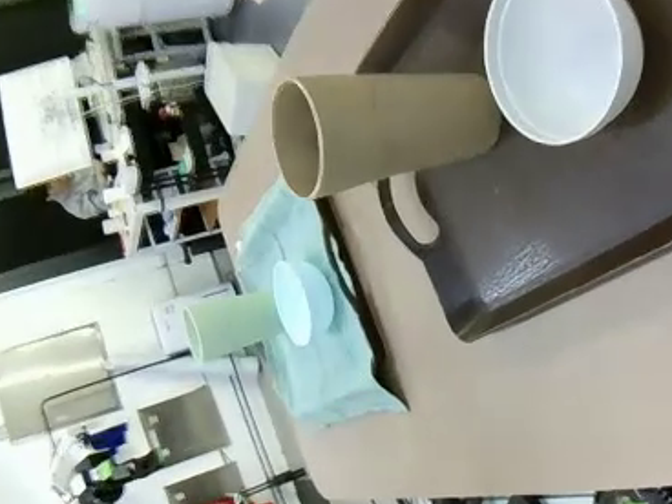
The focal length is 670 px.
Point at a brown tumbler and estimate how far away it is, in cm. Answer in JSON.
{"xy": [388, 126], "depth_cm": 42.2}
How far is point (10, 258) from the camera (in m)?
3.481
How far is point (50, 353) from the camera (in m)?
3.530
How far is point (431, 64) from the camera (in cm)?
56.8
